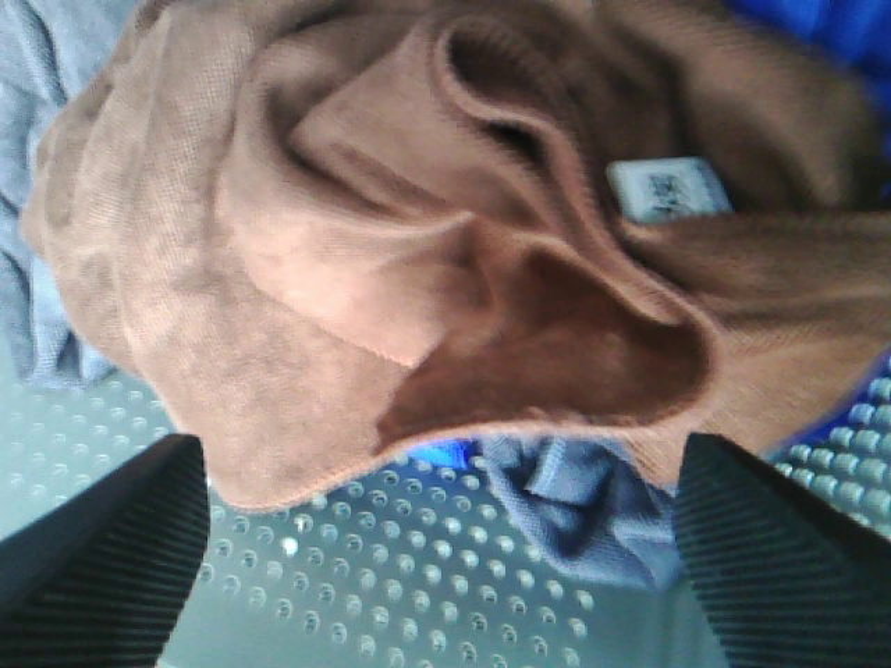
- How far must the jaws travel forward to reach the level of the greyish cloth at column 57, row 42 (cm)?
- ~14.4 centimeters
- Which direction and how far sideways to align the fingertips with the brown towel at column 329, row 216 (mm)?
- 28 millimeters to the left
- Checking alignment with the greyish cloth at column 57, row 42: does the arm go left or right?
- left
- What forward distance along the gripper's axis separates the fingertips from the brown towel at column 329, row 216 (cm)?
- ~7.0 centimeters
